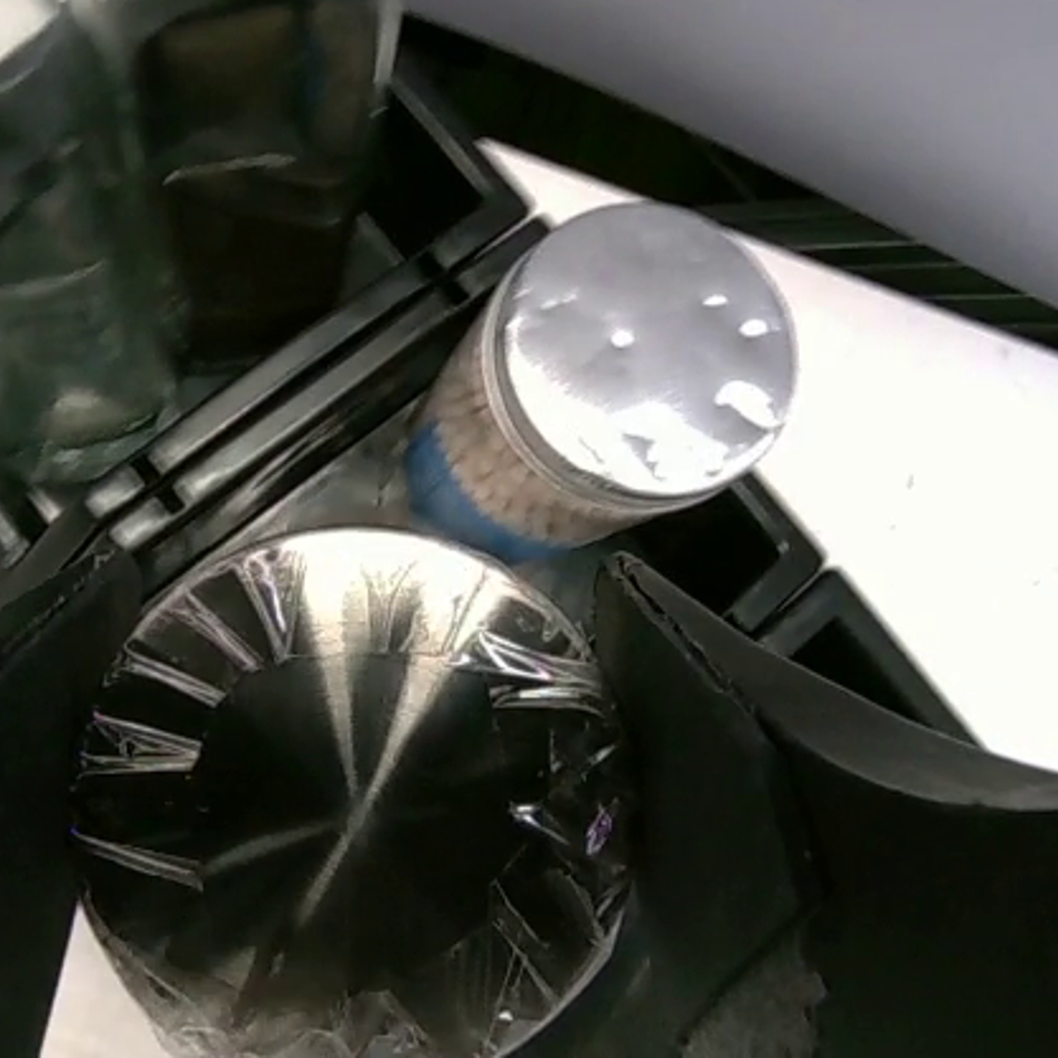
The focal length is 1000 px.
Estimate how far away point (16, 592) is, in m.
0.251
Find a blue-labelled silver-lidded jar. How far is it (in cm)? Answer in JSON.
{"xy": [620, 384], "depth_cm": 18.0}
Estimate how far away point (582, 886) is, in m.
0.113
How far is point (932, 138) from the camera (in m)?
0.336
